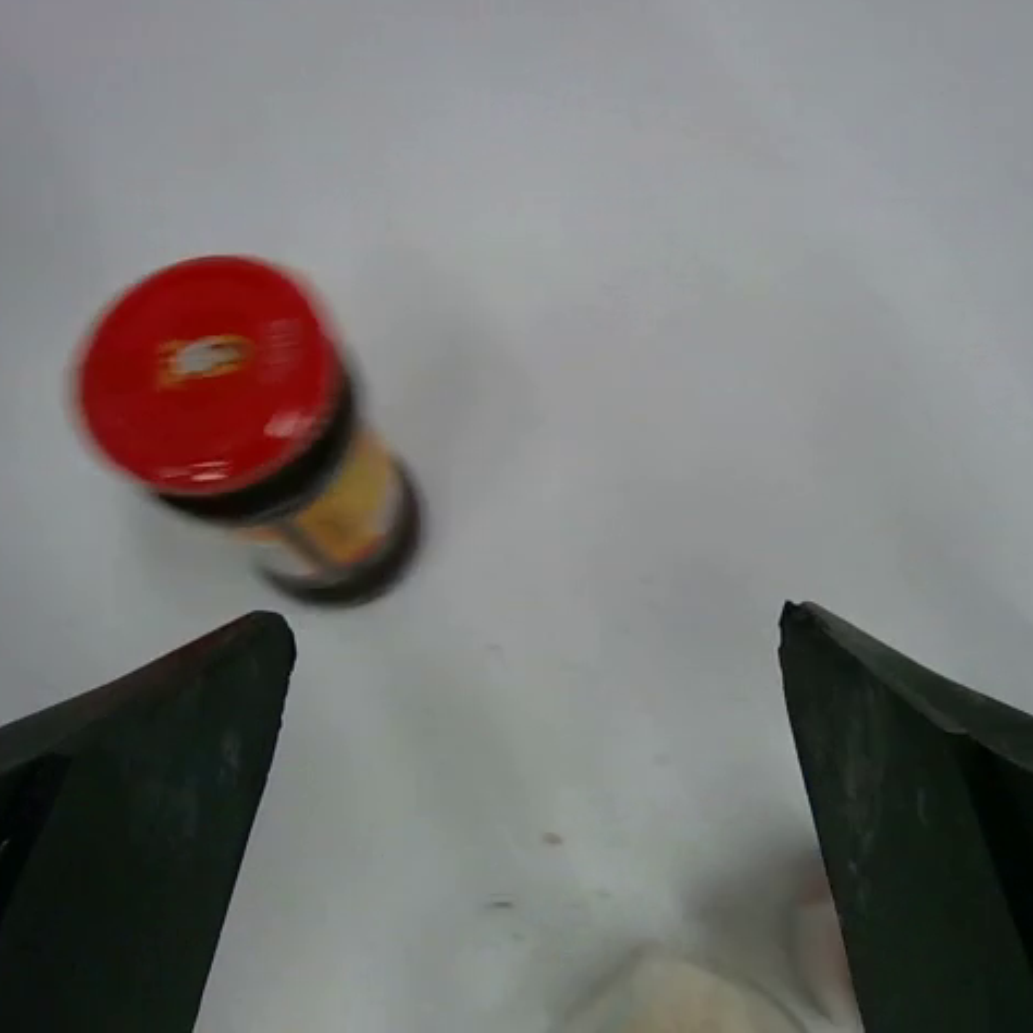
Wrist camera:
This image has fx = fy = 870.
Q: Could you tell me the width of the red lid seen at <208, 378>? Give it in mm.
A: 60 mm
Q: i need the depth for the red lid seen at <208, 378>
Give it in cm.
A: 21 cm
